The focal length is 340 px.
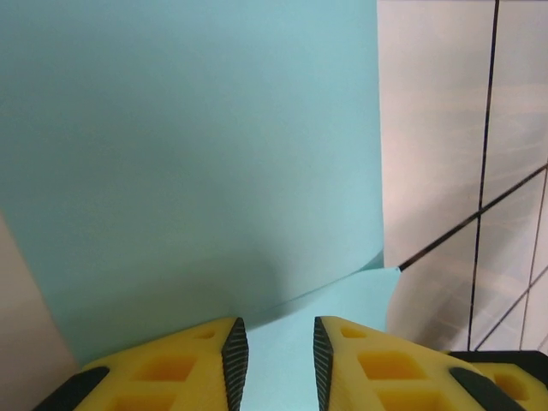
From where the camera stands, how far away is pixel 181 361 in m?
0.070

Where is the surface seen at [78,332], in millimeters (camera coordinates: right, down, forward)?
(-39, 25, 68)

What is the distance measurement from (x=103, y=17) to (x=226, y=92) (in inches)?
1.07

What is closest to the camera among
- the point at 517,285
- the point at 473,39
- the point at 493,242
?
the point at 473,39

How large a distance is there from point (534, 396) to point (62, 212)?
0.543 ft

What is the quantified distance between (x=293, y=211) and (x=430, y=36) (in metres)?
0.082

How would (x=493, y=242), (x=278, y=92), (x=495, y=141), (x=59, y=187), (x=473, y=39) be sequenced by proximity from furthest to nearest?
(x=493, y=242)
(x=495, y=141)
(x=473, y=39)
(x=278, y=92)
(x=59, y=187)

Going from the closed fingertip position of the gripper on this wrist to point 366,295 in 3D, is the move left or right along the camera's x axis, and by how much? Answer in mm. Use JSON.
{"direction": "right", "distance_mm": 34}

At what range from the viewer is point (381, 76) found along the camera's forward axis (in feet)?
0.352

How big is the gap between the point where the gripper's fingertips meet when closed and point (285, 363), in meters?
0.020

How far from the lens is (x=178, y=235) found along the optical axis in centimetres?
7.7

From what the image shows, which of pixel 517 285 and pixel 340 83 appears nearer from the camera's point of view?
pixel 340 83

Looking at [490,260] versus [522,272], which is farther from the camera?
[522,272]

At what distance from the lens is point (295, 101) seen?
89mm

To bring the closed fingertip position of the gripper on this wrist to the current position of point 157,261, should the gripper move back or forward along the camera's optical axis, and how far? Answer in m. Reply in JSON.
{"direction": "back", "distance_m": 0.019}

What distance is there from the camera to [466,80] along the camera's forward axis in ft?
0.458

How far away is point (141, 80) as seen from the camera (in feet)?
0.215

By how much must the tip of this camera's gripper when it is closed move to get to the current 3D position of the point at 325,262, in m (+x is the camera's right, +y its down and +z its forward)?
(0.016, -0.016, 0.016)

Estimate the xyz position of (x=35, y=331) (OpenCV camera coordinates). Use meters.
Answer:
(-0.045, 0.024, 0.063)

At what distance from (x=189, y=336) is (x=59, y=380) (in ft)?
0.087

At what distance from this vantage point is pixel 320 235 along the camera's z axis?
4.15 inches

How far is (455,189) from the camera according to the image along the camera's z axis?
0.503ft

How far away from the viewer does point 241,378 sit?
92 millimetres

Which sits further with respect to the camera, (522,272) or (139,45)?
(522,272)

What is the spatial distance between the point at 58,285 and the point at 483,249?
203 mm

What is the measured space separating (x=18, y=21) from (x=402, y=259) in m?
0.135

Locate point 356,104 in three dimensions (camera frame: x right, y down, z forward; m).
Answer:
(0.026, -0.031, 0.103)
